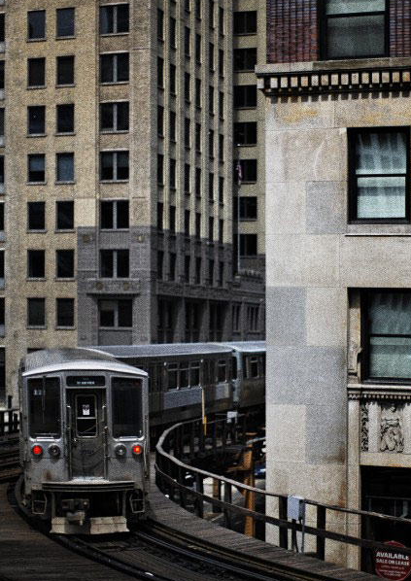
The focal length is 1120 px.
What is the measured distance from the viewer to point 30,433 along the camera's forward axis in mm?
21176

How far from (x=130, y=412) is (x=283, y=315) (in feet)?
13.0

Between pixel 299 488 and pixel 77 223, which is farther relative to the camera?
pixel 77 223

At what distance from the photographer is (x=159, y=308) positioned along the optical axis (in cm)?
7631

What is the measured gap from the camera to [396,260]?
73.5ft

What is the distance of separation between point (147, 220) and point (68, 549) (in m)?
54.5

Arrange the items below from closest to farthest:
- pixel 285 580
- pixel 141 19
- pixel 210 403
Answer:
1. pixel 285 580
2. pixel 210 403
3. pixel 141 19

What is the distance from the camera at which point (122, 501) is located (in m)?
21.4

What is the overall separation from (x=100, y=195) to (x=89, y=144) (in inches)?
140

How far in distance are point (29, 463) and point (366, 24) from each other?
36.6 feet

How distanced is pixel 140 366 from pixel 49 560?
22.2 m

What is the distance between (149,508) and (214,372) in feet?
91.8

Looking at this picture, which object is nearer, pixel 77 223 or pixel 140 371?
pixel 140 371

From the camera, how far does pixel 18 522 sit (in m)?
23.2

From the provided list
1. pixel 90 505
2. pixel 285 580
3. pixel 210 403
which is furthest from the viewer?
pixel 210 403

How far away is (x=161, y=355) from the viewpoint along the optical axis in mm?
44293

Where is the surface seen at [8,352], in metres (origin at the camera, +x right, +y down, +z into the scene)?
(-13.43, 4.20, 76.95)

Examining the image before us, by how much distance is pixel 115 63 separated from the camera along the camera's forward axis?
74899 millimetres

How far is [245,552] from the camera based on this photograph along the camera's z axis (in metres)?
19.3

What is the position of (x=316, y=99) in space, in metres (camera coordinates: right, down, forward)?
(2.26, -3.90, 22.87)

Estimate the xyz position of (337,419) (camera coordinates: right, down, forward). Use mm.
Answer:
(2672, 2603, 22745)

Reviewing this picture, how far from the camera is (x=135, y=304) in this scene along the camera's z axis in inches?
2912
